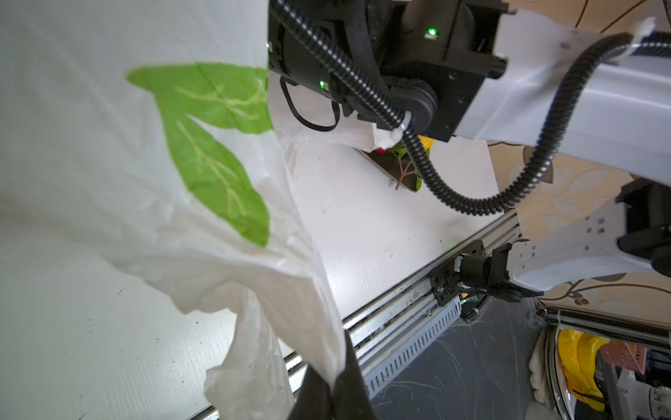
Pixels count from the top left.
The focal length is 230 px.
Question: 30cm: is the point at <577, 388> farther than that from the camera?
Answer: yes

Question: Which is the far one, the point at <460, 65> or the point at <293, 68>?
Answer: point at <293, 68>

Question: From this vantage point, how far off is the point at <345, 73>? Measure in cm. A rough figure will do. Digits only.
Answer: 13

